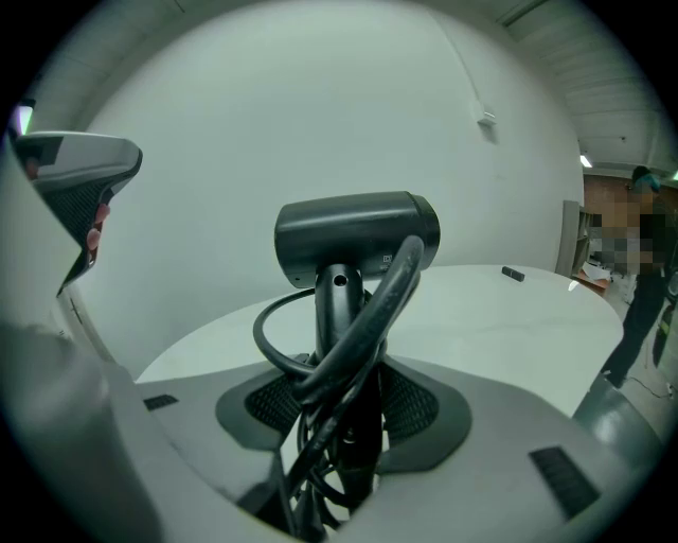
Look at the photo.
[request] Depth estimate for the spot at pixel (441,186), please.
[reply] 17.7 inches
[request] Depth estimate for the hair dryer at (355,239), please.
[reply] 4.3 inches
[request] Depth estimate for the spot at pixel (271,225), please.
[reply] 17.7 inches
